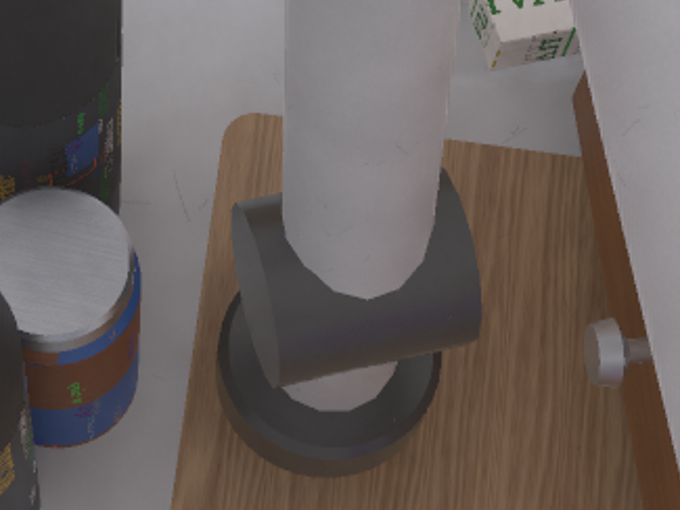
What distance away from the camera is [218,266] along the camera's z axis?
0.89 m

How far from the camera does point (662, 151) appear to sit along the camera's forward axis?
0.35 metres

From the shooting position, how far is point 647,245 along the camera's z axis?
14.01 inches

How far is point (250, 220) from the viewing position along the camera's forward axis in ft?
2.42

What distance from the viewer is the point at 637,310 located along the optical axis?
2.764 feet

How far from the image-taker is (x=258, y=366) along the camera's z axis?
83.6 cm

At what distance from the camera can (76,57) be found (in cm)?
71.1
